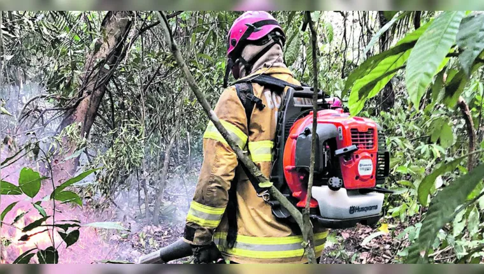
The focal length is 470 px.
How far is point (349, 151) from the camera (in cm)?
181.2
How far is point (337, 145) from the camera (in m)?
1.833
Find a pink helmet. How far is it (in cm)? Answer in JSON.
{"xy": [249, 30], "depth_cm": 215.3}
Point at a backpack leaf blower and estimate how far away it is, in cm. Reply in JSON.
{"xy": [334, 162], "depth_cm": 183.4}
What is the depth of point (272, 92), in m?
2.071
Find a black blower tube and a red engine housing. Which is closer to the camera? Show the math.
Black blower tube: pixel (167, 253), depth ≈ 213.9 cm
Red engine housing: pixel (346, 137), depth ≈ 182.3 cm
Compare the depths: 182.3 < 213.9
Answer: red engine housing
